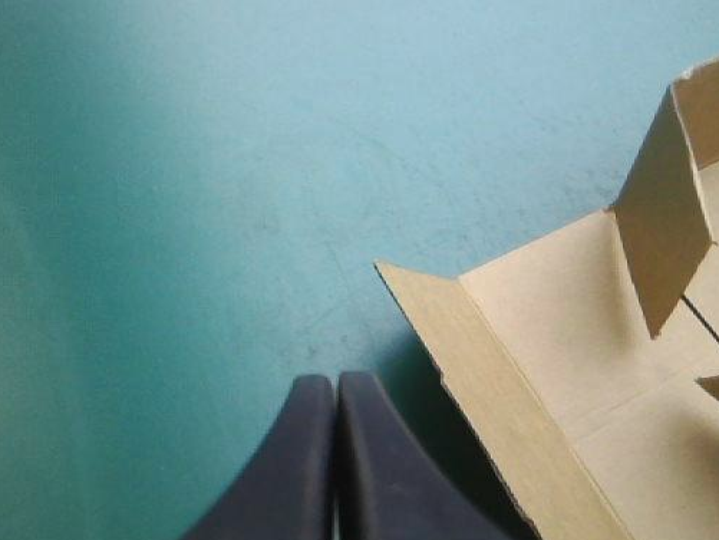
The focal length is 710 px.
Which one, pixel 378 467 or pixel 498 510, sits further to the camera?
pixel 498 510

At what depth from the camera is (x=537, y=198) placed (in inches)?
17.15

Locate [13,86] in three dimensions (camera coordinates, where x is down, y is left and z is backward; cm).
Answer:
(-12.3, 23.1, -46.4)

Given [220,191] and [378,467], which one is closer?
[378,467]

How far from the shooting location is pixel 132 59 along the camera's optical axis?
0.48 metres

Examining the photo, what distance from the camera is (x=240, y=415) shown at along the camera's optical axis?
363mm

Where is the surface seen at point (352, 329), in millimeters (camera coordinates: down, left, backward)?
(32, 4, -389)

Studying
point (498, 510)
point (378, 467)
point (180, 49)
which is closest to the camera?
point (378, 467)

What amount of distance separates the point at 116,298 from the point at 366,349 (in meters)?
0.14

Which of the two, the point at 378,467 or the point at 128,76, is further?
the point at 128,76

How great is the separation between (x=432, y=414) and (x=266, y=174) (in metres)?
0.18

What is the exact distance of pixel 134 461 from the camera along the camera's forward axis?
35.0 cm

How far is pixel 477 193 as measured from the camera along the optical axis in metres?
0.44

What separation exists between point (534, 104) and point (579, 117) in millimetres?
29

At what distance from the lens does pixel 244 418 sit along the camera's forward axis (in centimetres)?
36.3

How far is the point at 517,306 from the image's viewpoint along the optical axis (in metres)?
0.39

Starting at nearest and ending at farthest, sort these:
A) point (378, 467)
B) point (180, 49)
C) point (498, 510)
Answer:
point (378, 467), point (498, 510), point (180, 49)

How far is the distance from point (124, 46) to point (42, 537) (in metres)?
0.32

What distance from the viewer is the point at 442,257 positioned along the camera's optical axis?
0.41 meters

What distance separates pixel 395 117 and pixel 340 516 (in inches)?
15.00

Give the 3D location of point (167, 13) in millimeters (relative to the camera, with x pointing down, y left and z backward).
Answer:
(-186, 139, -503)

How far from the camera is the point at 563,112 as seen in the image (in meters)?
0.47

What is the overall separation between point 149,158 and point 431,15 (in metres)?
0.23
